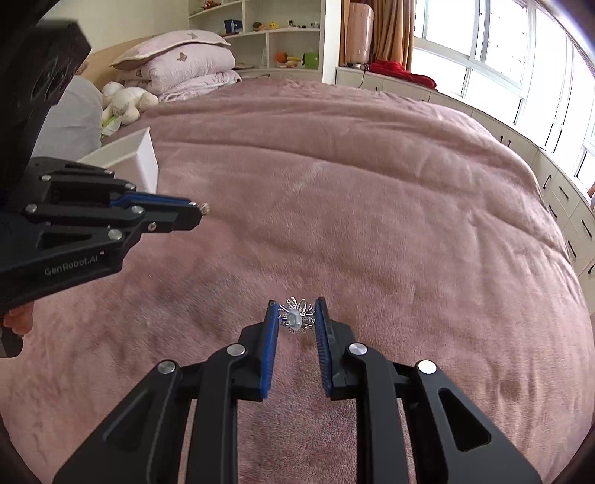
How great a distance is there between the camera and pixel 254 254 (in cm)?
22.9

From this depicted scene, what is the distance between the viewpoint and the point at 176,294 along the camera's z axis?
0.192 m

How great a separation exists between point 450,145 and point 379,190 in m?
0.296

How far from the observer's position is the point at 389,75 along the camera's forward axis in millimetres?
1224

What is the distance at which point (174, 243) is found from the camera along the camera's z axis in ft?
0.779

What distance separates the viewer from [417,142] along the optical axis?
1.276ft

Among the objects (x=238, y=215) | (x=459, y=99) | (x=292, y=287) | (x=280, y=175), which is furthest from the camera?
(x=459, y=99)

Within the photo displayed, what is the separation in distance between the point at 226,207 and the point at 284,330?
17.4cm

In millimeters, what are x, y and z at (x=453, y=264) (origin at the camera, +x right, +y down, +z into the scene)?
(178, 19, 217)

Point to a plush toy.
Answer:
[122, 99]

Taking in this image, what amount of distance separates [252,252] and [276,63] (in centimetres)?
156.3

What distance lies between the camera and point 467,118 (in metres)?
0.698

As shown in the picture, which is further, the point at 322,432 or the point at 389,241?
the point at 389,241

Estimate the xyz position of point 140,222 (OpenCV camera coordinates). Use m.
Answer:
(-0.079, -0.012, 0.095)

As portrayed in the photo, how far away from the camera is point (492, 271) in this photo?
0.205 m

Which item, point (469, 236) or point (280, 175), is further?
point (280, 175)

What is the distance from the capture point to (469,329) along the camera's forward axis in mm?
163

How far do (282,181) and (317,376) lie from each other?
0.831 ft

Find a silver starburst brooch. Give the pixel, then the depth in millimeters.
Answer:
(295, 317), 118 millimeters
